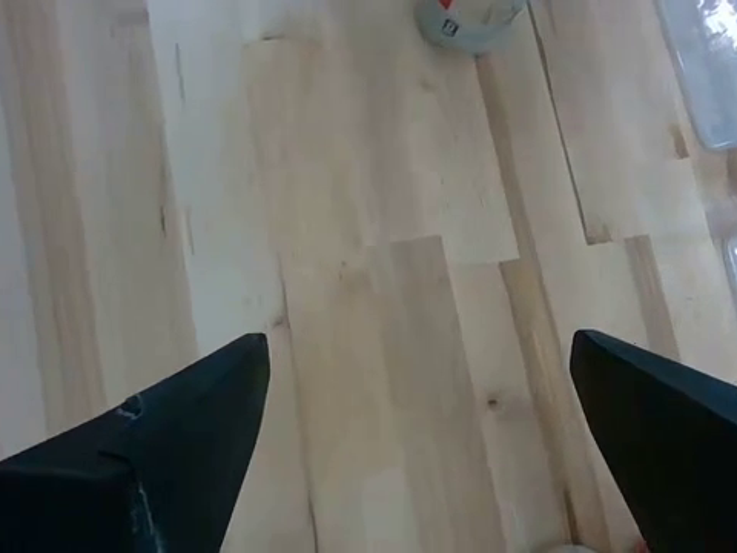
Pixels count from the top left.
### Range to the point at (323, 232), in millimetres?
264

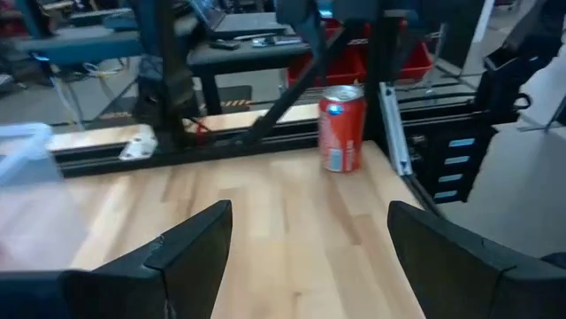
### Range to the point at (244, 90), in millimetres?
2851

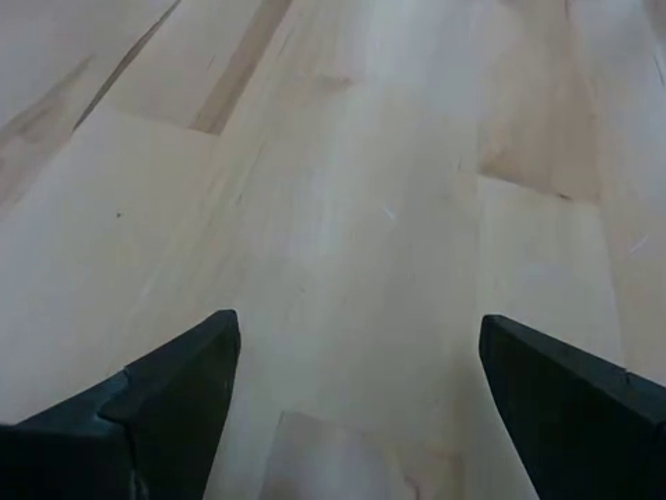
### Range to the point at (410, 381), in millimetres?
112

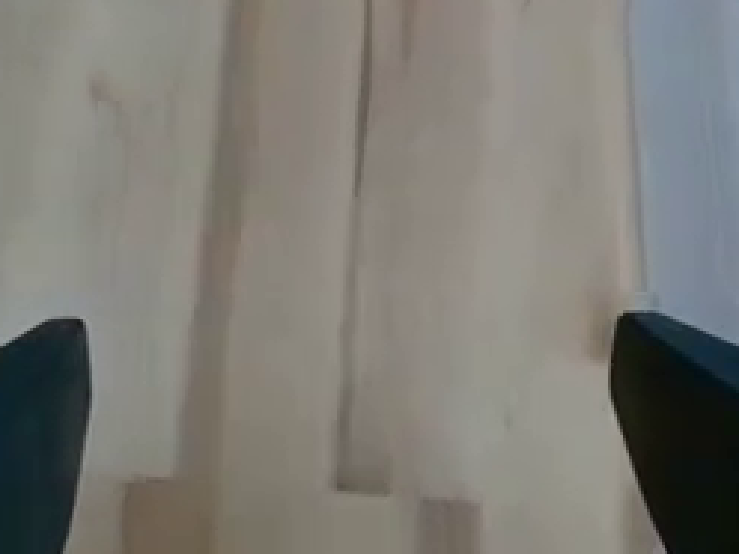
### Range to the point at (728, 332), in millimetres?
324

